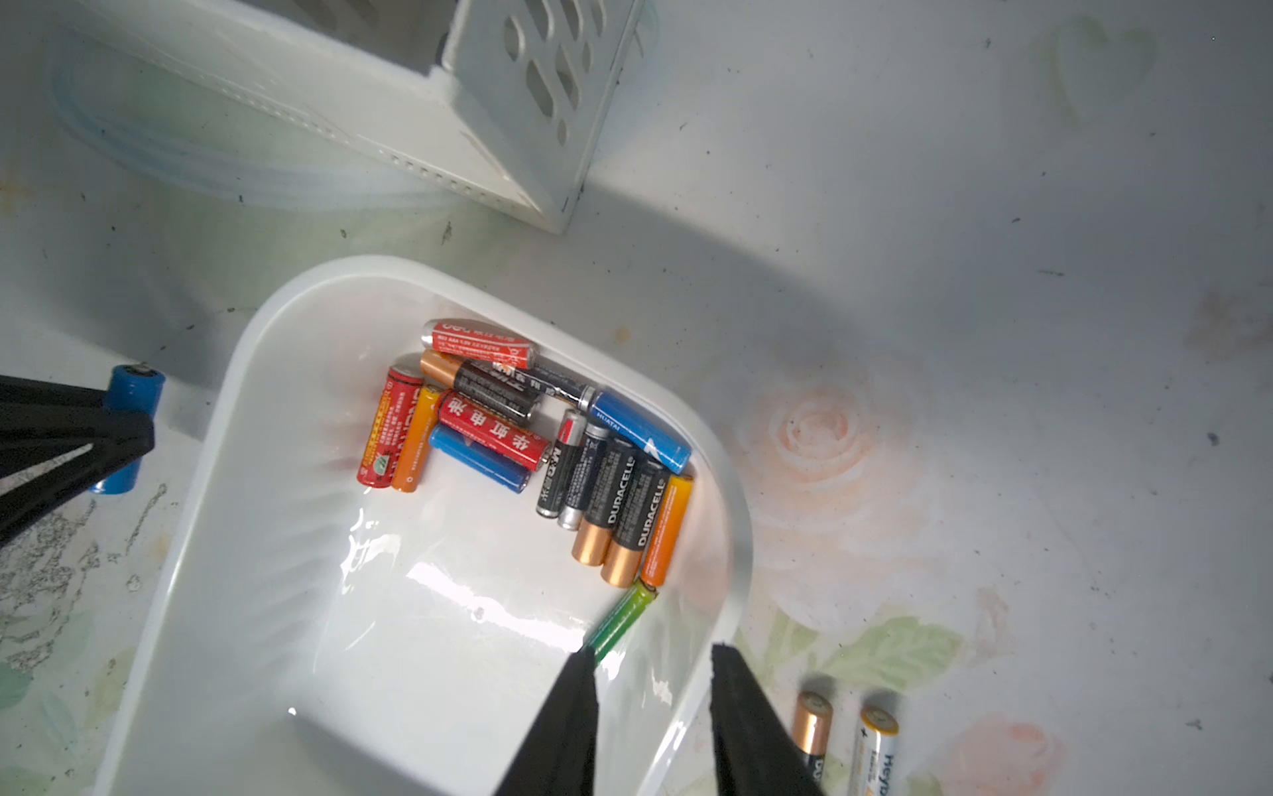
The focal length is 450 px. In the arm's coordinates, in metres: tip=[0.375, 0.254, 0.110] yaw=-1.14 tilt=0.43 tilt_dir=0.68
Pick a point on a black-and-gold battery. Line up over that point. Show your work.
Black-and-gold battery: pixel (643, 504)
Where the gripper would land: (665, 531)
Error right in the picture ≈ -0.008 m
Error up in the picture ≈ 0.010 m
Picture right, in the arm's axes = (cos(yaw), sin(yaw)) = (cos(-1.14), sin(-1.14)) = (0.418, -0.909)
Picture up, in the arm's axes = (-sin(yaw), cos(yaw)) = (0.909, 0.418)
Move = error right × picture right + error up × picture up = -0.008 × (0.418, -0.909) + 0.010 × (0.909, 0.418) = (0.006, 0.011) m
Target = tip + move = (0.375, 0.254) + (0.006, 0.011) = (0.381, 0.265) m
Distance to move = √(0.006² + 0.011²) = 0.013 m
Lined up before moving (within 0.02 m)? 0.013 < 0.02, so yes
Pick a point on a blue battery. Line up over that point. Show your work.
Blue battery: pixel (448, 440)
Where the gripper would land: (665, 531)
Error right in the picture ≈ -0.090 m
Error up in the picture ≈ 0.032 m
Picture right, in the arm's axes = (cos(yaw), sin(yaw)) = (cos(-1.14), sin(-1.14)) = (0.418, -0.909)
Picture up, in the arm's axes = (-sin(yaw), cos(yaw)) = (0.909, 0.418)
Move = error right × picture right + error up × picture up = -0.090 × (0.418, -0.909) + 0.032 × (0.909, 0.418) = (-0.009, 0.095) m
Target = tip + move = (0.375, 0.254) + (-0.009, 0.095) = (0.366, 0.349) m
Distance to move = √((-0.009)² + 0.095²) = 0.095 m
Lined up before moving (within 0.02 m)? 0.095 ≥ 0.02, so no
